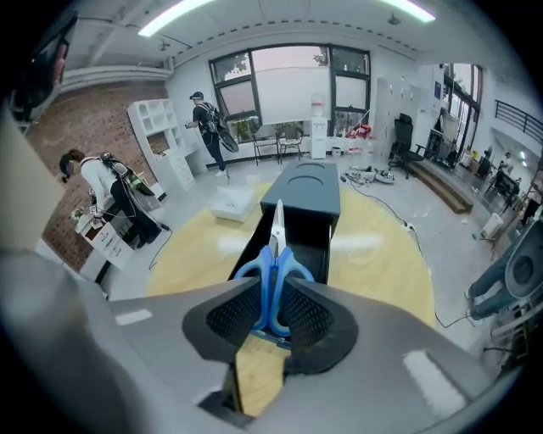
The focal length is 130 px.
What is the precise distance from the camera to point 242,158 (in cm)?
283.7

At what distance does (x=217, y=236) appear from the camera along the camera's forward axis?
27.2 centimetres

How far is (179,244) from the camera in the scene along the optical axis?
0.26m

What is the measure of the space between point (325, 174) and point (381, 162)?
118.88 inches

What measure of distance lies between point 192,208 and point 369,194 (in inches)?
96.51

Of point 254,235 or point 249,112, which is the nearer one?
point 254,235

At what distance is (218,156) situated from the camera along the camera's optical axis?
225.6 centimetres

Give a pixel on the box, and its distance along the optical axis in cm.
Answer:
(305, 191), 24.8 cm

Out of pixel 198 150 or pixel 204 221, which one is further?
pixel 198 150

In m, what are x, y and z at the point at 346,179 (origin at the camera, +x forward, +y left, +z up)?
(1.717, -1.084, 0.519)

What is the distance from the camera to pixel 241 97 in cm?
219.0

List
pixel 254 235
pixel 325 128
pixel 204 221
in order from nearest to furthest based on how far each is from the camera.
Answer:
1. pixel 254 235
2. pixel 204 221
3. pixel 325 128

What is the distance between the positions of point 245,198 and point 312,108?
2.62 metres

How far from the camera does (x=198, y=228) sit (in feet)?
0.97

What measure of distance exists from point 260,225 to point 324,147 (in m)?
2.69

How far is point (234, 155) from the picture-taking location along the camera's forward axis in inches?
109.63

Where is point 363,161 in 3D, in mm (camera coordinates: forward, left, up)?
(2194, -1842, 1082)

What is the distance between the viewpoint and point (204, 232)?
284 millimetres

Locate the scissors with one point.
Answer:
(273, 255)
